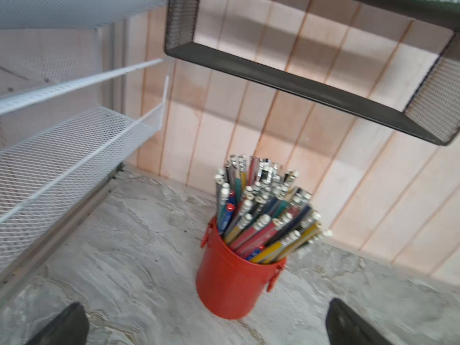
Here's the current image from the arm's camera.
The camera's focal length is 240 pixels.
In this image, the depth of the red pencil cup is roughly 0.27 meters.
In the photo, the red pencil cup is found to the right of the gripper.
